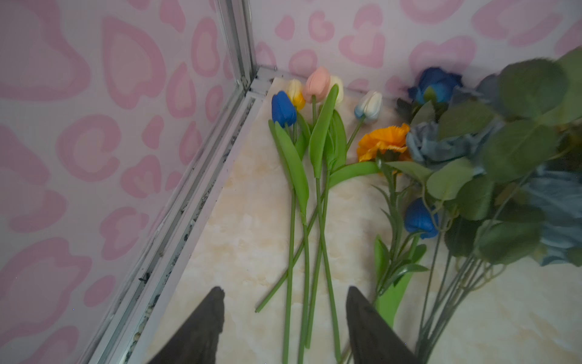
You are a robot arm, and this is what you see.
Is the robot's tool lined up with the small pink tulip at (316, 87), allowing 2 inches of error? Nope
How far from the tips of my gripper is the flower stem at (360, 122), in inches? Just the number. 10.1
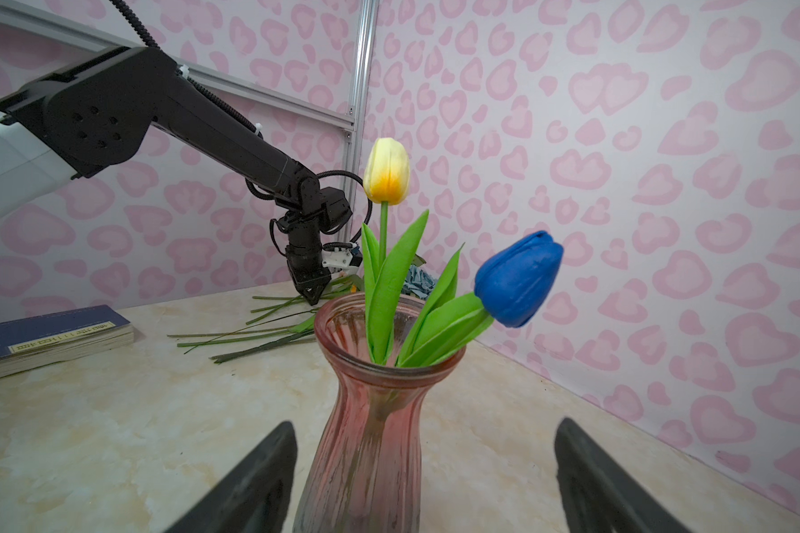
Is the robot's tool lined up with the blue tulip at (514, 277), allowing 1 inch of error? Nope
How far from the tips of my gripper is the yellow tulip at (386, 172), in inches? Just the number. 6.3
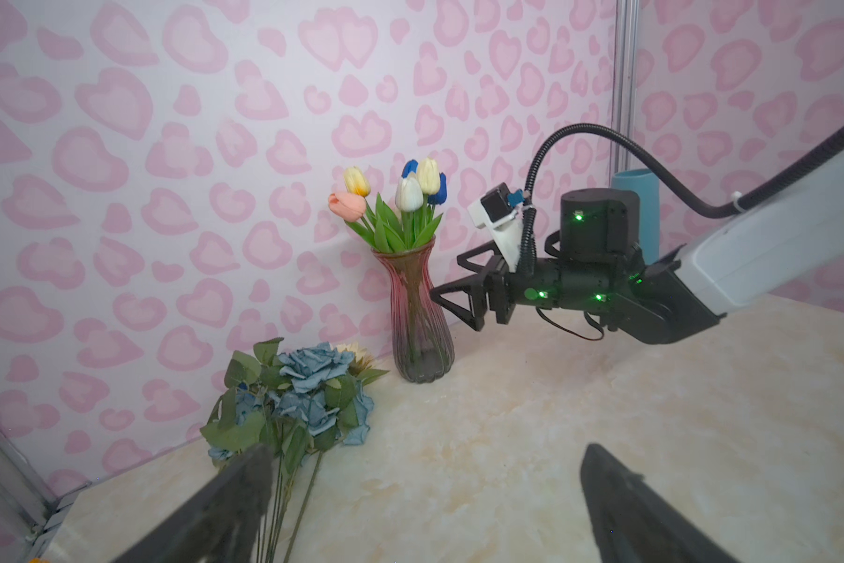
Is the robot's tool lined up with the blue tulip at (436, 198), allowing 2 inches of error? Yep
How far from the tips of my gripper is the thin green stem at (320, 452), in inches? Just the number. 15.3
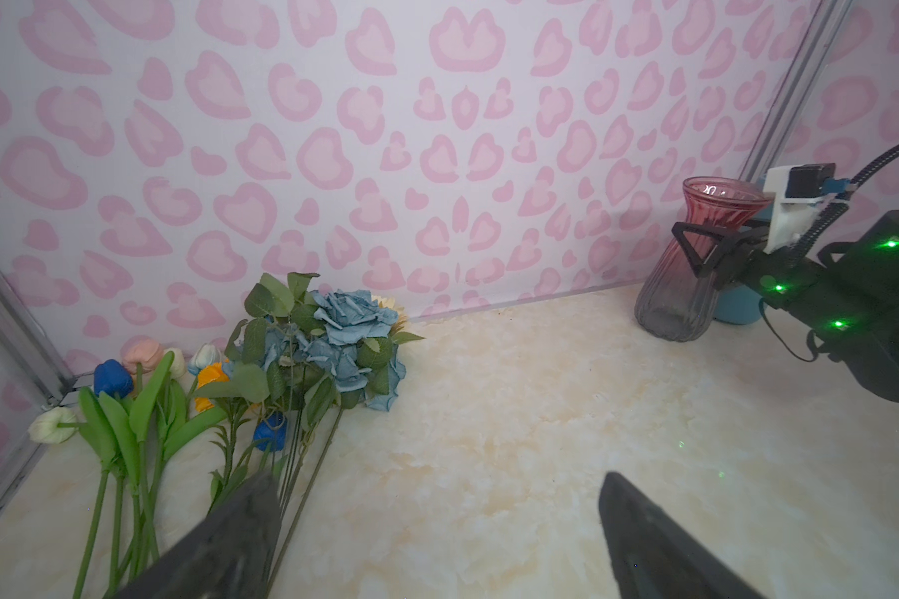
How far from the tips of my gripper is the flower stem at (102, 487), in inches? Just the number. 15.6
